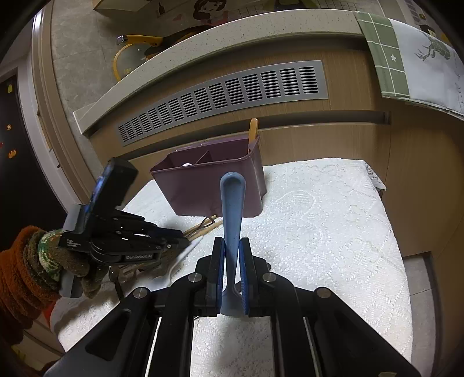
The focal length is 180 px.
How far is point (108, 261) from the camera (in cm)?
14.1
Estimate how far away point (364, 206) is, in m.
0.218
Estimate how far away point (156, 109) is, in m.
0.388
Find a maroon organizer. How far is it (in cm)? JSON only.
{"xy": [190, 189], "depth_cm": 28.4}
